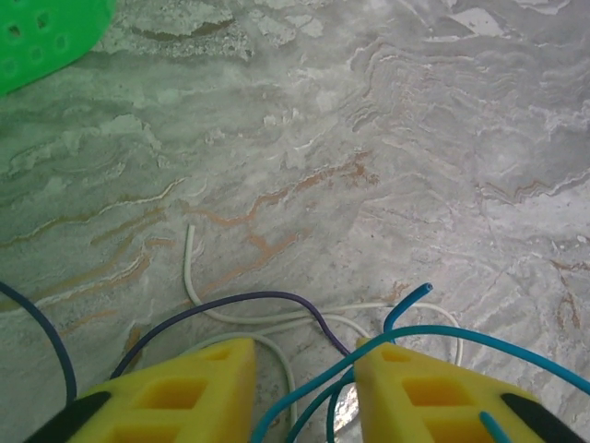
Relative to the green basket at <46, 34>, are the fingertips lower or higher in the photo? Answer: Lower
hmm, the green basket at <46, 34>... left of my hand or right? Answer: Left
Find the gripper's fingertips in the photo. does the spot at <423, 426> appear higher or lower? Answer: Lower
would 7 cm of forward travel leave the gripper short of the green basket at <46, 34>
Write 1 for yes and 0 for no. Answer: 0
